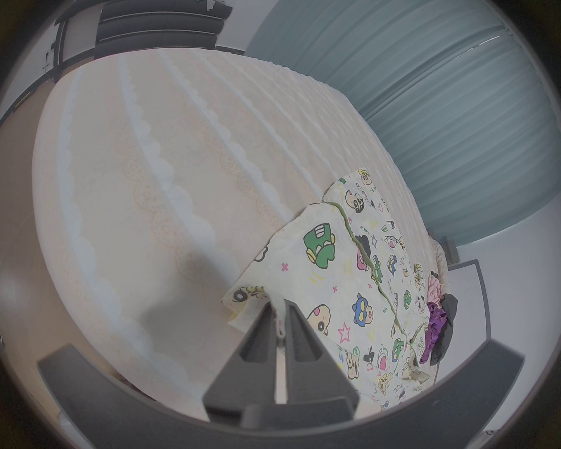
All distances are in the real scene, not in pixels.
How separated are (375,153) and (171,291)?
76.3 centimetres

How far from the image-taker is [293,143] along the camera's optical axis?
0.21m

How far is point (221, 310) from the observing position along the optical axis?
0.09 metres

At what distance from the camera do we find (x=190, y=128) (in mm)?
122

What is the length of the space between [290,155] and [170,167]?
0.484ft

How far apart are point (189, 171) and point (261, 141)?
10.1cm

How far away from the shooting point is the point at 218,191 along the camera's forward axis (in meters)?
0.12

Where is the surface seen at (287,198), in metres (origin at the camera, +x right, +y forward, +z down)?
(0.009, 0.163, -0.029)

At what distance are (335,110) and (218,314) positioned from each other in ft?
2.23

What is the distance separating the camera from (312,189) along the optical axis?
195 mm

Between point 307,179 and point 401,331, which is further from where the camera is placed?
point 401,331

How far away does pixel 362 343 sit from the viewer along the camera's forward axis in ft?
0.49

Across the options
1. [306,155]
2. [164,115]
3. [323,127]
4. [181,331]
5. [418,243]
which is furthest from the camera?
[418,243]

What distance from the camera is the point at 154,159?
0.312 ft

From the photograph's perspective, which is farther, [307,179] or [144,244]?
[307,179]

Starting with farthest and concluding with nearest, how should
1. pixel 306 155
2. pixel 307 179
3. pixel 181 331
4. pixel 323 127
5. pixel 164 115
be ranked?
pixel 323 127
pixel 306 155
pixel 307 179
pixel 164 115
pixel 181 331

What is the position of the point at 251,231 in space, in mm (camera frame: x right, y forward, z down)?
(-23, 125, 6)

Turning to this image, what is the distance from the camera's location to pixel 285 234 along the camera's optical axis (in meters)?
0.14

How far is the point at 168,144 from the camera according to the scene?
0.10 metres

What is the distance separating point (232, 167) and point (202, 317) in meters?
0.13

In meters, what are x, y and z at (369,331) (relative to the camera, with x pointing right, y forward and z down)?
(0.129, 0.168, 0.153)

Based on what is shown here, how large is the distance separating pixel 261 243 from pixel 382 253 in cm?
24.8

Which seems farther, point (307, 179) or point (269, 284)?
point (307, 179)
